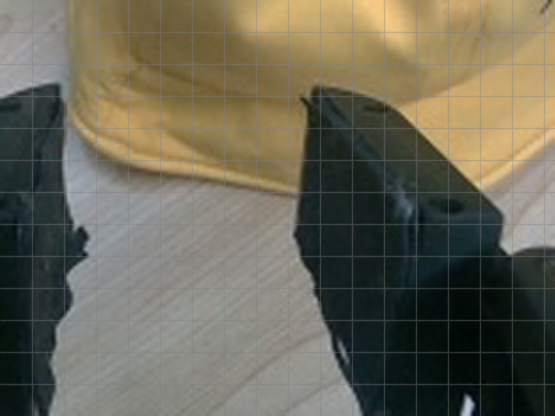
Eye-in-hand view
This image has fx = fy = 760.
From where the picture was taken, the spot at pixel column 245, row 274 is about 24.4 cm away.
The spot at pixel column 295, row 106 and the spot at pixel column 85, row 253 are 8.2 cm apart.
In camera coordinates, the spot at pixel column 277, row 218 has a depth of 24.9 cm.
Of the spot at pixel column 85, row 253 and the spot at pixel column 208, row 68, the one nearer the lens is the spot at pixel column 208, row 68.
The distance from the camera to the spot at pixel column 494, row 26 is 19.7 cm.
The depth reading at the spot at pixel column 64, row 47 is 25.5 cm.
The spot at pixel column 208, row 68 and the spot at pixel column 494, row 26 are 7.1 cm apart.
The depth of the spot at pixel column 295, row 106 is 21.7 cm.
